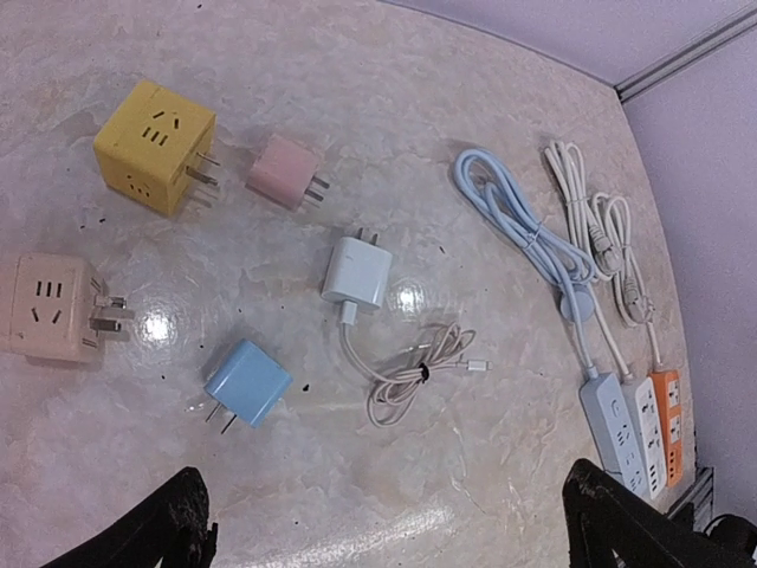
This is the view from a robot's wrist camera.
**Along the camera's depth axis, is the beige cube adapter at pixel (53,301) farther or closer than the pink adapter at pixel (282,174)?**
closer

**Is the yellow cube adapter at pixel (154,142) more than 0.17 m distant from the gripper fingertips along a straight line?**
Yes.

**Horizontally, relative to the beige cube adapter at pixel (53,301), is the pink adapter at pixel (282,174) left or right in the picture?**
right

